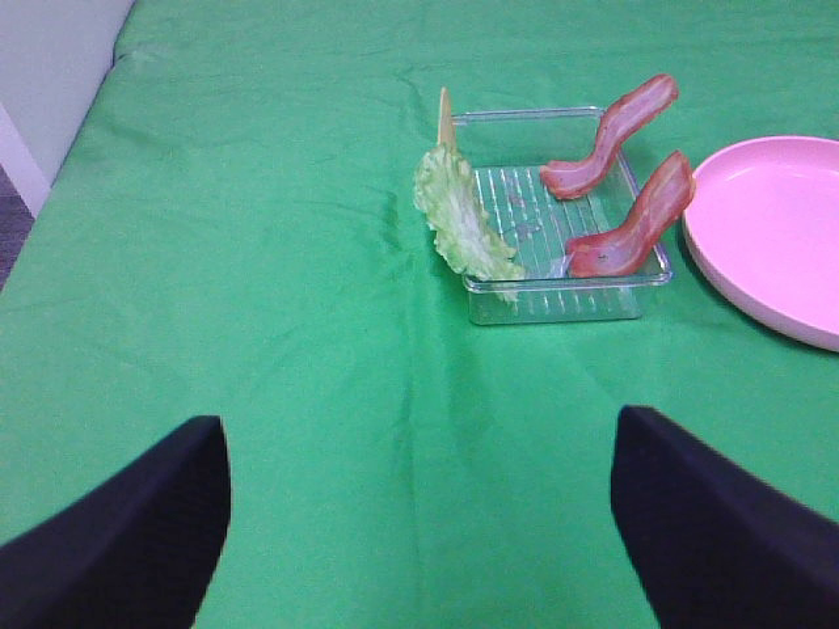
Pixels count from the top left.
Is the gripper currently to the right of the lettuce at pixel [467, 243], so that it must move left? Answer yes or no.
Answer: No
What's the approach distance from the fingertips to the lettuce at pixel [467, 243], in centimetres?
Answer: 30.4 centimetres
